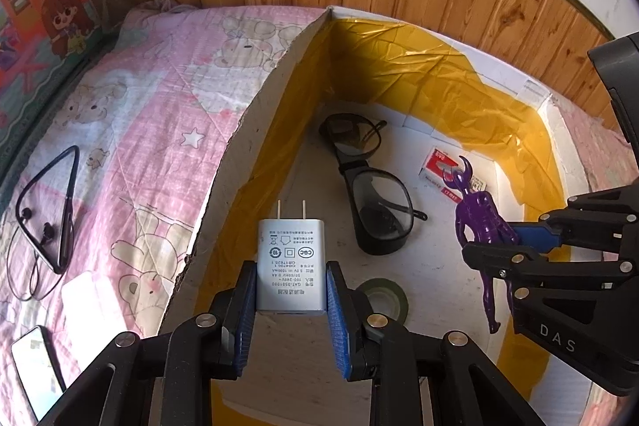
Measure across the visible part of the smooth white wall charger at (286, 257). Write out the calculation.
Real size ≈ 2.9 cm
Endpoints: (257, 257), (324, 258)
Size in pixels = √((324 - 257)² + (258 - 257)²) = 67 px
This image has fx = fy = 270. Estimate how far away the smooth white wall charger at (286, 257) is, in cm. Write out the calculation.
Depth = focal length × real size / size in pixels = 270 × 2.9 / 67 = 11.7 cm
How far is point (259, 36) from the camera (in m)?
0.357
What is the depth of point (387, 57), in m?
0.208
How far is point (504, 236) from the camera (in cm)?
11.9
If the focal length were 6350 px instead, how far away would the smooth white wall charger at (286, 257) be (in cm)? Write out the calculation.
Depth = focal length × real size / size in pixels = 6350 × 2.9 / 67 = 274.9 cm
